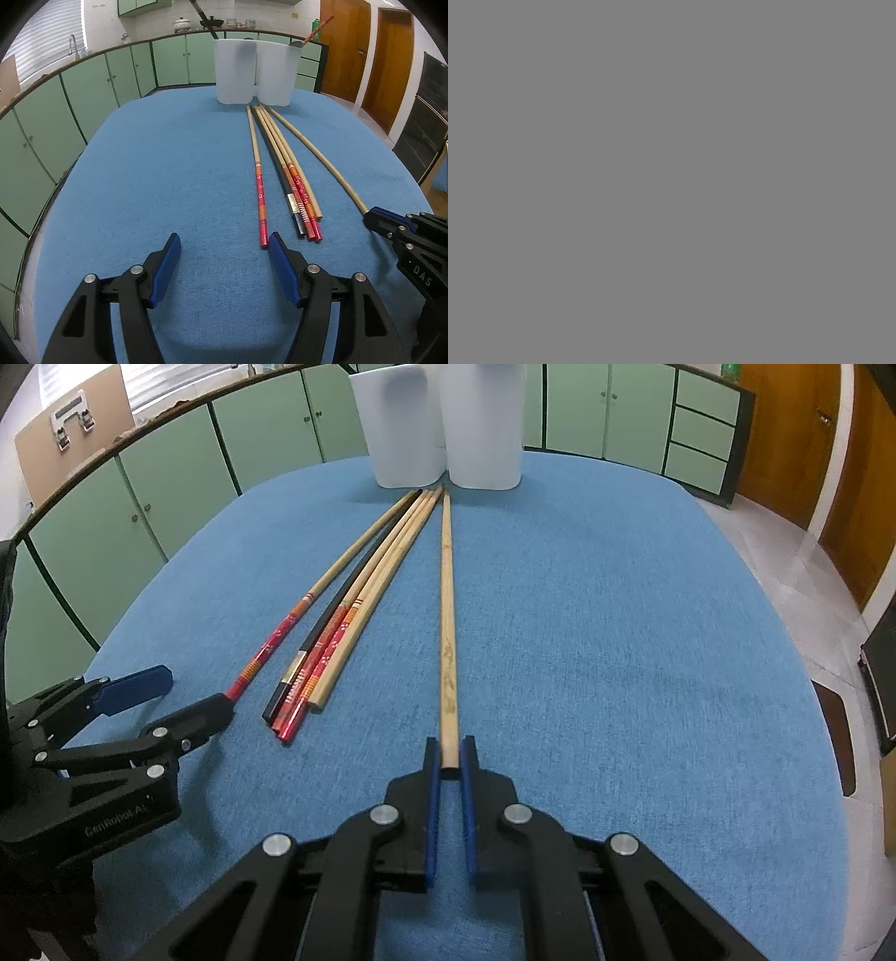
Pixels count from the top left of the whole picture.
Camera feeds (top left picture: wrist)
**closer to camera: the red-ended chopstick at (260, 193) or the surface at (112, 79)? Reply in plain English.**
The red-ended chopstick at (260, 193), it seems.

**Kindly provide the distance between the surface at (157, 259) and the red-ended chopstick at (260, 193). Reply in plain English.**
Best guess: 4.0 in.

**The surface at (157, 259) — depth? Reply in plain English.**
I'd estimate 3.3 in.

